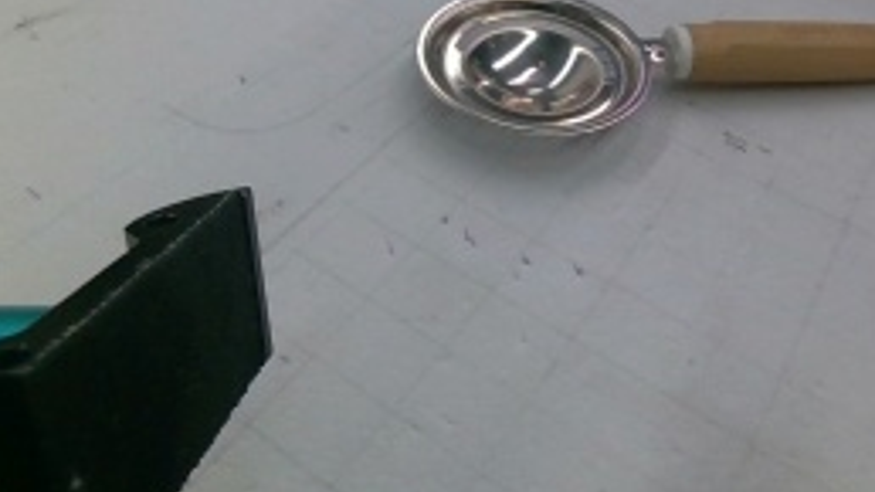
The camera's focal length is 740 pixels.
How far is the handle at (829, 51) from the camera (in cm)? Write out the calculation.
Actual size ≈ 1.8 cm
Edges: (829, 25), (829, 79)
Apparent size = 79 − 25 = 54 px
Distance = focal length × actual size / apparent size = 740 × 1.8 / 54 = 24.7 cm
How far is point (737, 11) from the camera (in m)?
0.286
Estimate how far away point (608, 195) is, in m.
0.213
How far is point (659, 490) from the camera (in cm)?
15.6
